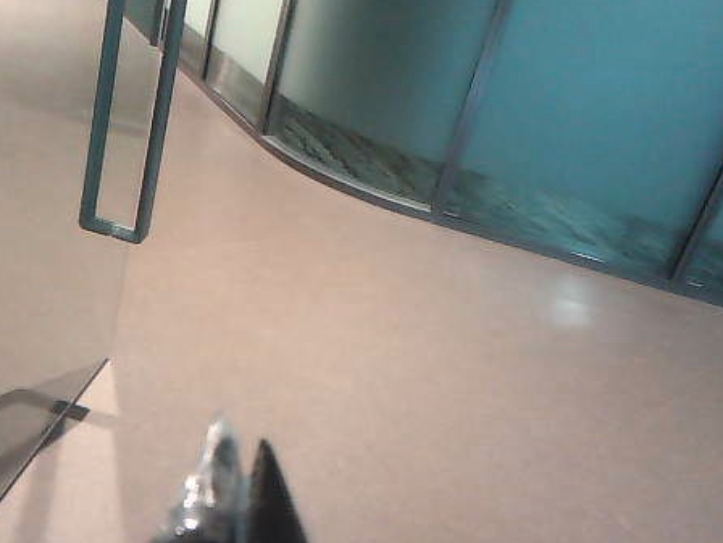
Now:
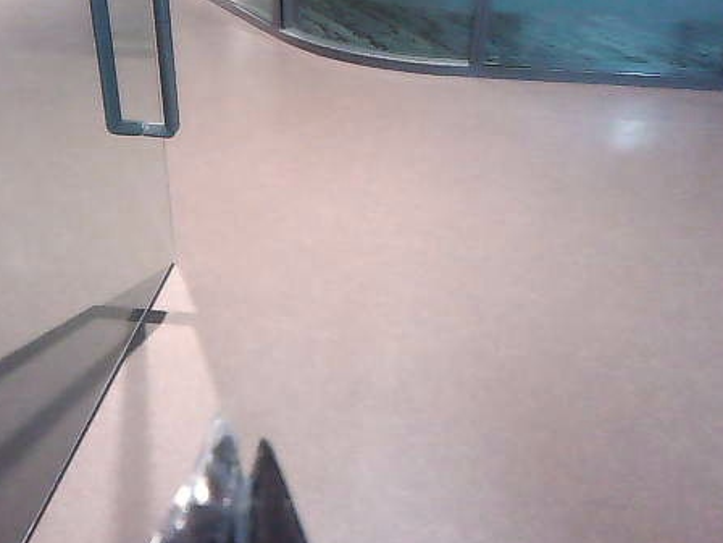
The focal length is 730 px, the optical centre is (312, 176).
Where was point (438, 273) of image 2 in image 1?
[360, 420]
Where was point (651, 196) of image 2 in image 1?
[573, 380]
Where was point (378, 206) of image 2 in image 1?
[317, 335]
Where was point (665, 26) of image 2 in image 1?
[615, 215]
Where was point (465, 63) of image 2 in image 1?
[426, 208]
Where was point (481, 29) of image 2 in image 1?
[448, 178]
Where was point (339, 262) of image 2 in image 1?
[268, 388]
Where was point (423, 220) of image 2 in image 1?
[357, 360]
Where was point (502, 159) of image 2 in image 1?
[443, 312]
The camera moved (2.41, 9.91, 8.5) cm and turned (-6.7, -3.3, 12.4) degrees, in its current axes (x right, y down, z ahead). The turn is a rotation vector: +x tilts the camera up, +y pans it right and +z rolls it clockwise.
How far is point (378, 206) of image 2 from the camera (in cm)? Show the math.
Match in image 1: (317, 335)
Lens distortion: small
Without the rotation = (317, 335) rotated by (6.7, 3.3, -12.4) degrees = (383, 239)
Parallax in y = 239 − 206 = 33 px
Pixels from centre = 239 − 176 = 63 px
Depth = (focal length × move down − pixels from centre × move ahead) / parallax = (730 × 9.91 − 63 × 8.5) / 33 = (7234.3 − 535.5) / 33 = 6698.8 / 33 = 203.0 cm
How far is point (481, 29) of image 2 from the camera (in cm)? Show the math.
Match in image 1: (448, 178)
Lens distortion: small
Without the rotation = (448, 178) rotated by (6.7, 3.3, -12.4) degrees = (481, 58)
Parallax in y = 58 − 29 = 29 px
Pixels from centre = 58 − 176 = -118 px
Depth = (focal length × move down − pixels from centre × move ahead) / parallax = (730 × 9.91 − (-118) × 8.5) / 29 = (7234.3 − (-1003)) / 29 = 8237.3 / 29 = 284.0 cm
